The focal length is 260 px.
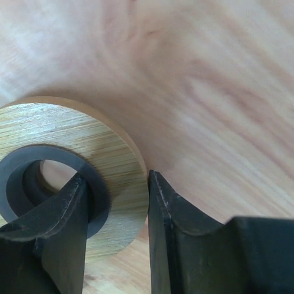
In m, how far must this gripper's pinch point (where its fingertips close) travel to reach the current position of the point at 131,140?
0.028

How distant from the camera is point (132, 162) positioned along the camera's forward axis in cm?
12.4

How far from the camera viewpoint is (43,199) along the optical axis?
152 mm

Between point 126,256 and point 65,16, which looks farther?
point 126,256

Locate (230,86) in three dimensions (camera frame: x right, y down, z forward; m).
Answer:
(0.041, -0.030, 0.137)

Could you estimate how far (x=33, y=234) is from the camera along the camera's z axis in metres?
0.062

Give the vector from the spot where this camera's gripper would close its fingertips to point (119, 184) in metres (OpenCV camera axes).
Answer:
(0.009, 0.001, -0.020)

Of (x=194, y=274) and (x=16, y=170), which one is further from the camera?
(x=16, y=170)

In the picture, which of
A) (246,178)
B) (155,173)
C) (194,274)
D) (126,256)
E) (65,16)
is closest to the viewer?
(194,274)

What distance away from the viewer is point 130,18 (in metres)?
0.120

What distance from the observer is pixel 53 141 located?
117 mm

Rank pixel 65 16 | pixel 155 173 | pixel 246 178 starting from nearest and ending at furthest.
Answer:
1. pixel 65 16
2. pixel 155 173
3. pixel 246 178

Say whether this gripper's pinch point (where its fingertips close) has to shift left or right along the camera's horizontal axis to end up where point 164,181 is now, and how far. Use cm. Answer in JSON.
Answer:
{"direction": "right", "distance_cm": 3.0}

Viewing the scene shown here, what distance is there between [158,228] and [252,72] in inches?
3.55

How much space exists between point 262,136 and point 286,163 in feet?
0.079

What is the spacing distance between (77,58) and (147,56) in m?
0.034

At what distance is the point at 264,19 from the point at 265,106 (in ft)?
0.137

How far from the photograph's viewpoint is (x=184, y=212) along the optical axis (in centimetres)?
8.8

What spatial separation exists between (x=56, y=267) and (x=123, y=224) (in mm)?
69

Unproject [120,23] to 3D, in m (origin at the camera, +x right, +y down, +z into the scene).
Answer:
(-0.013, -0.057, 0.121)

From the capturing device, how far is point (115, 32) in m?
0.122

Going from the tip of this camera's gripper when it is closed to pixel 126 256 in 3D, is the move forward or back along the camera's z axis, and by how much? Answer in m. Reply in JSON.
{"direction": "forward", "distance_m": 0.036}

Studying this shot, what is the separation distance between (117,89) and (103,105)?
0.011 m

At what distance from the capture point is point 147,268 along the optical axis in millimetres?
190

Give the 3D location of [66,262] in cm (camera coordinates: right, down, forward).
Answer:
(-2.6, 3.7, 8.2)

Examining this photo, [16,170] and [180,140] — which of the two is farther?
[180,140]

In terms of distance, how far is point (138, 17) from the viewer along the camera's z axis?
12.0 cm
